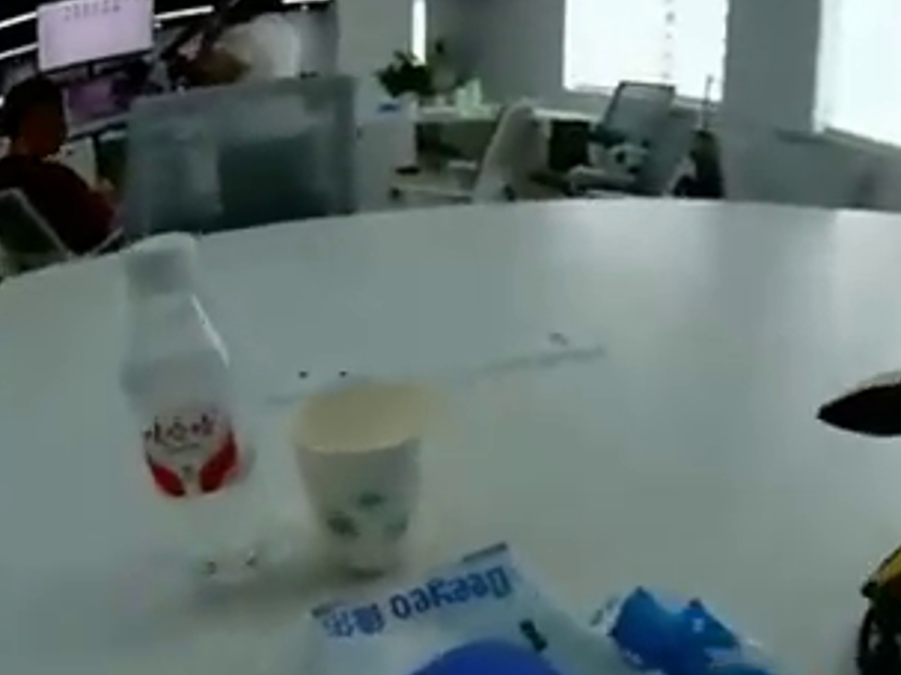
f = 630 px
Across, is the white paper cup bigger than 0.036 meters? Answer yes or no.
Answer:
Yes
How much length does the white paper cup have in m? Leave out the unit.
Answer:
0.094
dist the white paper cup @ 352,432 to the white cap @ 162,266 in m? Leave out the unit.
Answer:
0.125
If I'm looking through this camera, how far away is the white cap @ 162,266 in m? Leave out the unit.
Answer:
0.242
